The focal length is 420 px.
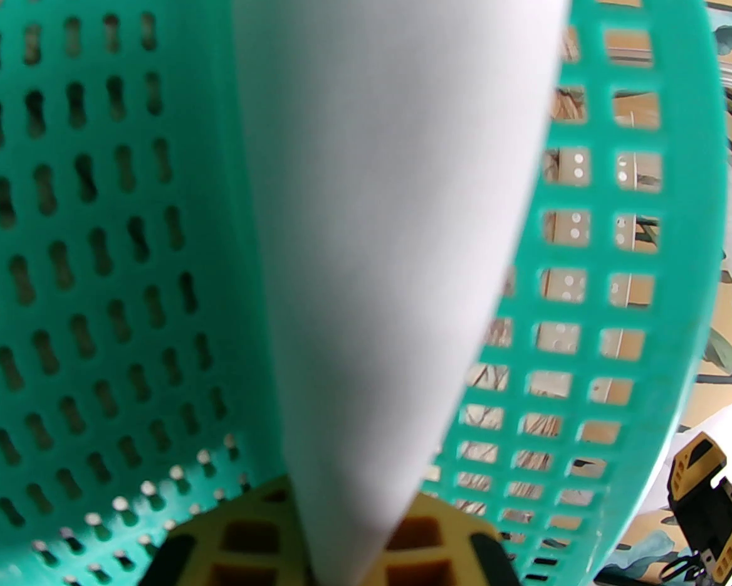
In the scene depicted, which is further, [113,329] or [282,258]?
[113,329]

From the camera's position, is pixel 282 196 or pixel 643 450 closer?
pixel 282 196

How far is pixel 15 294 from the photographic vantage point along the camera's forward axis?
0.188ft

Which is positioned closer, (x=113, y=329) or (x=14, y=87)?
(x=14, y=87)

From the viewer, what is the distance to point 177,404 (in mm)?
92

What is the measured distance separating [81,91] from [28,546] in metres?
0.105

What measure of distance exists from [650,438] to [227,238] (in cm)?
10.8

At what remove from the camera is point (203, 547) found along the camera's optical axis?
2.22 inches

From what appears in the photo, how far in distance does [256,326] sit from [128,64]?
0.074 metres

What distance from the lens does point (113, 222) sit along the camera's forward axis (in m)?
0.073

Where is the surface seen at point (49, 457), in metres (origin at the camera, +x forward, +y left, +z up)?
(0.065, 0.067, -0.037)

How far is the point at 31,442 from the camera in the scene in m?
0.061

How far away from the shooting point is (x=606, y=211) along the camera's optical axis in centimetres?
6.0

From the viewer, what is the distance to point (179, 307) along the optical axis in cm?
9.0

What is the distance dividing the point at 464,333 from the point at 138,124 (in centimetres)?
7.7

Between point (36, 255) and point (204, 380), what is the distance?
5.3cm

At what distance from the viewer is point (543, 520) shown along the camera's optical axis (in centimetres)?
8.4

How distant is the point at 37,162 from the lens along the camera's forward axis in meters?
0.057

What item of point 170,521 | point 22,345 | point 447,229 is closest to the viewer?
point 447,229

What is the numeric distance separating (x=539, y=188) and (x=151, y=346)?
8.5cm

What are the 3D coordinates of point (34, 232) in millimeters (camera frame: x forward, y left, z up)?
(59, 62, 11)

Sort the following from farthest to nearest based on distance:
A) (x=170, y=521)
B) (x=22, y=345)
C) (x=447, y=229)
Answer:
(x=170, y=521) → (x=22, y=345) → (x=447, y=229)

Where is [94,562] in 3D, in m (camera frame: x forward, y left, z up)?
(0.073, 0.069, -0.073)
